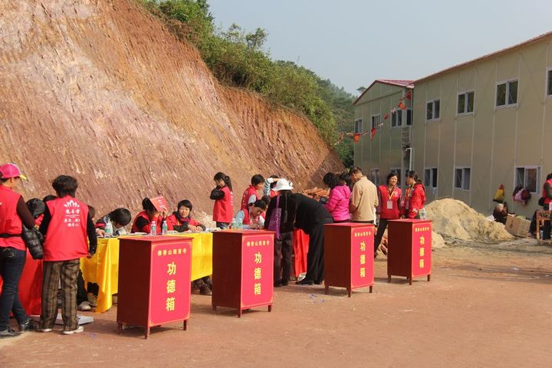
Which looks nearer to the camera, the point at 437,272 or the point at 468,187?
the point at 437,272

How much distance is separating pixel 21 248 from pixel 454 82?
87.9 ft

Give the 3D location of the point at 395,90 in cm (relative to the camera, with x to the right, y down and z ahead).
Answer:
(699, -542, 3819)

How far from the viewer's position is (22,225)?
7160mm

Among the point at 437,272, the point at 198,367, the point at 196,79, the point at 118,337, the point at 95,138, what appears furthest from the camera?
the point at 196,79

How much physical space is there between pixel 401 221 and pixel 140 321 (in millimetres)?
5819

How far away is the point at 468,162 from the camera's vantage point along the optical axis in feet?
96.2

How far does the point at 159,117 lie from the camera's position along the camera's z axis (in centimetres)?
2205

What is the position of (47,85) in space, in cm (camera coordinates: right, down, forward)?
(-667, -287, 1912)

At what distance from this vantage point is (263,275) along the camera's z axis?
8805 millimetres

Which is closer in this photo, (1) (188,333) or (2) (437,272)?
(1) (188,333)

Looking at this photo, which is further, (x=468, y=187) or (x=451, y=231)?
(x=468, y=187)

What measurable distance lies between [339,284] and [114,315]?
11.7 feet

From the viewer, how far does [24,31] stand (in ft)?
63.9

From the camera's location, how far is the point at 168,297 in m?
7.43

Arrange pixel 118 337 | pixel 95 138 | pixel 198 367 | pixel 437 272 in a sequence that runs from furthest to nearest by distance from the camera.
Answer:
pixel 95 138
pixel 437 272
pixel 118 337
pixel 198 367

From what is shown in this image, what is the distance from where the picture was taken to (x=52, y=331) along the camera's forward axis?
7.48 m

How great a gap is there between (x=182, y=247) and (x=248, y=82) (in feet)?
82.7

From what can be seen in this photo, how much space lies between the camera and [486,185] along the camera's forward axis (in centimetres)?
2744

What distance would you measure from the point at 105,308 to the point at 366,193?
5.97 m

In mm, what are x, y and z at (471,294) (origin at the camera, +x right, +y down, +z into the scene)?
(3172, 1789, 10664)

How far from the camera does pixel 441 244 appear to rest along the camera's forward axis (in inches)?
754

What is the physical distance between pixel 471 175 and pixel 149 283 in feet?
78.4
